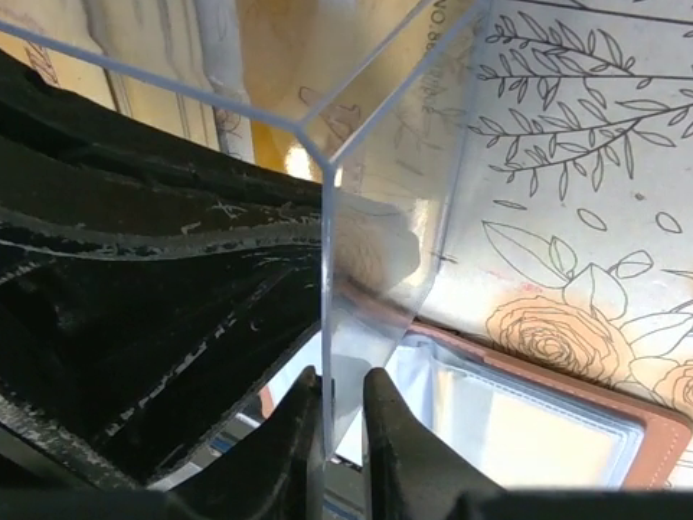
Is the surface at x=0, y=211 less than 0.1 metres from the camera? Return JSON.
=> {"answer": true}
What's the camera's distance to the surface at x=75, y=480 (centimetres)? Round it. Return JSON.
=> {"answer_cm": 11}
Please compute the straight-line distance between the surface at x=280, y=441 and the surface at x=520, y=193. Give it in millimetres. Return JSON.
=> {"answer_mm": 83}
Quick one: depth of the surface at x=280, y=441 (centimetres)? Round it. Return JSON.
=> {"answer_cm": 9}
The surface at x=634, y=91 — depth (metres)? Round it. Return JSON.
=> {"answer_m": 0.12}
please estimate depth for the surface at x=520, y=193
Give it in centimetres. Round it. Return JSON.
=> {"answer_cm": 14}
